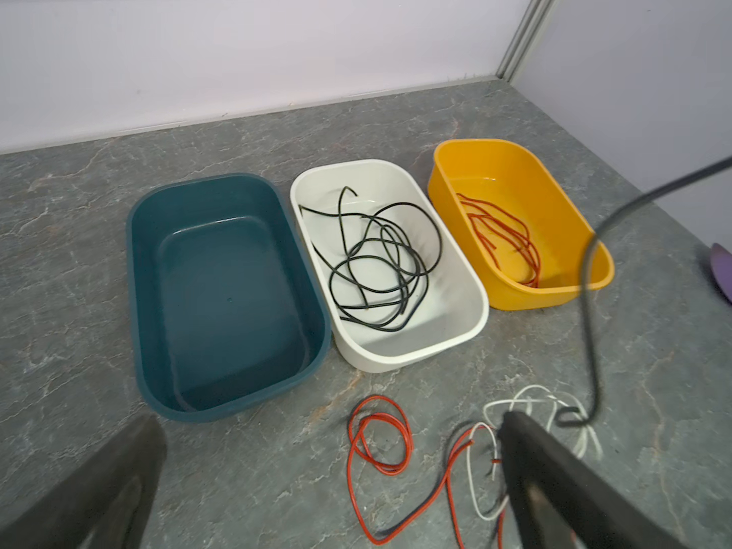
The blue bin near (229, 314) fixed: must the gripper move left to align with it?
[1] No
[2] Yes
[2] Yes
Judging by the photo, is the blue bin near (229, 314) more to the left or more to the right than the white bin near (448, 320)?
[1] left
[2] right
[1] left
